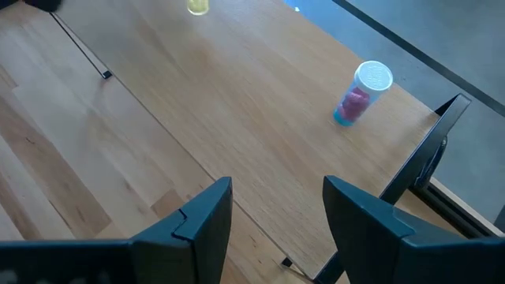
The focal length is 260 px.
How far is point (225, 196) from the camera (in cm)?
8.6
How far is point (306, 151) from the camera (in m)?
0.228
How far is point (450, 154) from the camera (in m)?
1.348
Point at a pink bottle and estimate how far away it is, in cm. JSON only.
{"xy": [372, 82], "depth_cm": 18.5}
